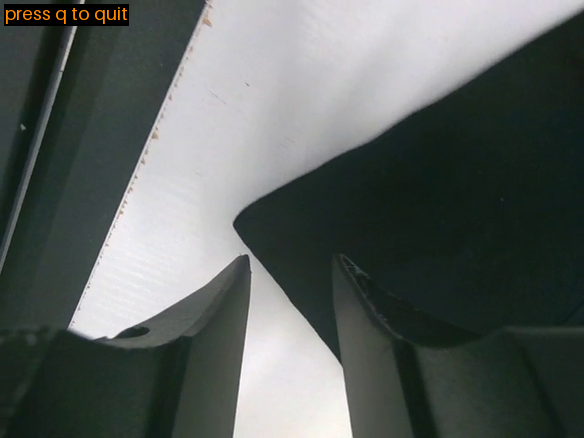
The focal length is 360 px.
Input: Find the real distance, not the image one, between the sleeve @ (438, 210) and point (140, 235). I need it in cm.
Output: 13.2 cm
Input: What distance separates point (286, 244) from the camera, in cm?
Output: 16.0 cm
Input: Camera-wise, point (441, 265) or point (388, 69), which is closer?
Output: Point (388, 69)
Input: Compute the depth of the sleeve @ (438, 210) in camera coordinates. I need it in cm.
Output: 16.3 cm
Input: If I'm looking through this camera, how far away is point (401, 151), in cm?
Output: 14.7 cm
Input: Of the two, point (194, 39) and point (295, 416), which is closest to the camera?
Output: Point (194, 39)
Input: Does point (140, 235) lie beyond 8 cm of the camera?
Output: Yes
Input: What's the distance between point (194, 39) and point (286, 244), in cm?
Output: 8.8 cm
